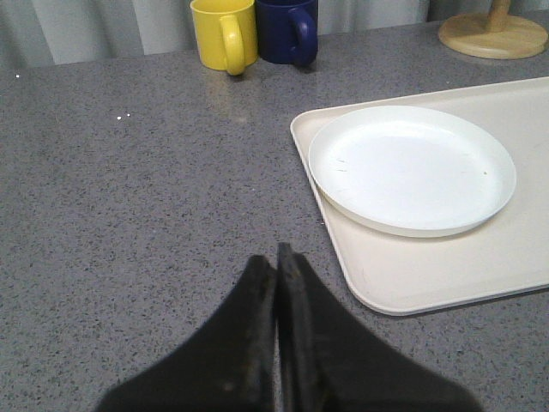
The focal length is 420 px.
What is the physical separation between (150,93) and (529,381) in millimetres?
500

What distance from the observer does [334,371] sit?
6.5 centimetres

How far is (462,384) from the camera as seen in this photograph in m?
0.26

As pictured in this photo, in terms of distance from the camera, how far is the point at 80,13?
2.018 ft

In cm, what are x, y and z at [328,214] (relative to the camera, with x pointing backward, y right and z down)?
(-37.1, 4.7, 2.4)

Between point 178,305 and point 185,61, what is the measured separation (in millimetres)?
422

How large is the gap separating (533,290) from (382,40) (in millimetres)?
454

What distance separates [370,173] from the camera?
1.332 ft

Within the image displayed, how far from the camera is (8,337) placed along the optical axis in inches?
11.73

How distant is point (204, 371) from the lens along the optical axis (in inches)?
2.55

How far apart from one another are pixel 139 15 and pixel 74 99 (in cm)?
16.2

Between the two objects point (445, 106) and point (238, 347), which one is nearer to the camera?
point (238, 347)

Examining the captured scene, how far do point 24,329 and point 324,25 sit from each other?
58.7 centimetres

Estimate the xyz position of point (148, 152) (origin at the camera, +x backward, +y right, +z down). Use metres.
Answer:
(-0.457, -0.137, -0.037)

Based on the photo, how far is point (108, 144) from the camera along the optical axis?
472 millimetres

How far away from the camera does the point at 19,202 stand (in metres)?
0.41

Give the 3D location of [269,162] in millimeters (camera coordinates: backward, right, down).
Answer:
(-434, -6, -25)

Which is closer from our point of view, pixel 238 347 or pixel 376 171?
pixel 238 347

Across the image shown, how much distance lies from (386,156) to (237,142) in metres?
0.16

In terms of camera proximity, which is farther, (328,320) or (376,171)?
(376,171)

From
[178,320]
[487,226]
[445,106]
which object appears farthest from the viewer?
[445,106]

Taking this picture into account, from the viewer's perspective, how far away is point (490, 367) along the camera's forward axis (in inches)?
10.44

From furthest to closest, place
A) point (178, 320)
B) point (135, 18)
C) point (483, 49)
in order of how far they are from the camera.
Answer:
point (135, 18), point (483, 49), point (178, 320)
